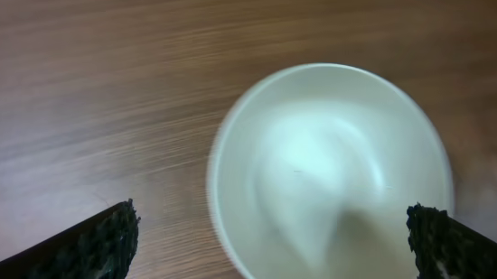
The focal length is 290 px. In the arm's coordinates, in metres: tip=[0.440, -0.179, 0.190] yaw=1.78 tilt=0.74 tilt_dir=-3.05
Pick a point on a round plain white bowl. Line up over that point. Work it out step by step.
Round plain white bowl: at (328, 153)
Where the gripper would land: (257, 209)
Error right in the image ≈ 0.067 m
Error up in the image ≈ 0.050 m
Image right, in the arm's axes = (cos(yaw), sin(yaw)) = (cos(1.78), sin(1.78)) = (-0.208, 0.978)
Image up, in the arm's axes = (-sin(yaw), cos(yaw)) = (-0.978, -0.208)
Move = error right × image right + error up × image up = 0.067 × (-0.208, 0.978) + 0.050 × (-0.978, -0.208) = (-0.063, 0.055) m
Goal = tip + move = (0.440, -0.179) + (-0.063, 0.055) = (0.377, -0.124) m
Length of the move = √((-0.063)² + 0.055²) = 0.084 m
Lined up before the move (within 0.02 m)? 0.084 ≥ 0.02, so no
